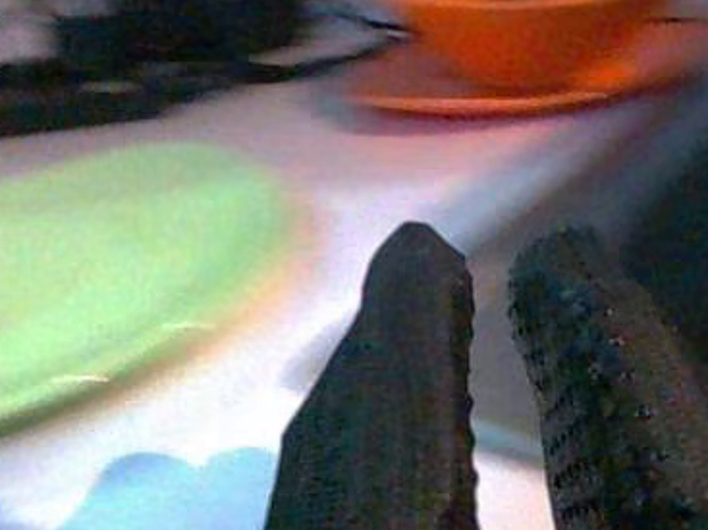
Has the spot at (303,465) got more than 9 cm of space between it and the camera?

no

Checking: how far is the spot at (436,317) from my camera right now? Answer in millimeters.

80 mm from the camera.

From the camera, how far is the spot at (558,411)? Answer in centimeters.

The depth is 7.8 cm.

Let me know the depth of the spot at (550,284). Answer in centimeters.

Depth: 8.4 cm.

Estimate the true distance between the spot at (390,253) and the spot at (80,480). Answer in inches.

roughly 5.1 in

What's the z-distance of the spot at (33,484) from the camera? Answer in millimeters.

194 mm.

